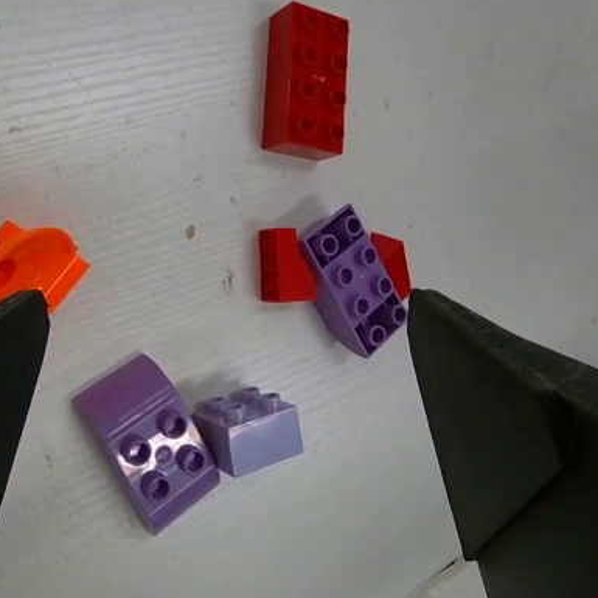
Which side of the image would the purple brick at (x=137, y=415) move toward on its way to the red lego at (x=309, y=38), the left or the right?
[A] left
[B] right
B
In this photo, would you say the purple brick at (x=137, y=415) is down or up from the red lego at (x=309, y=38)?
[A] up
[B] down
B
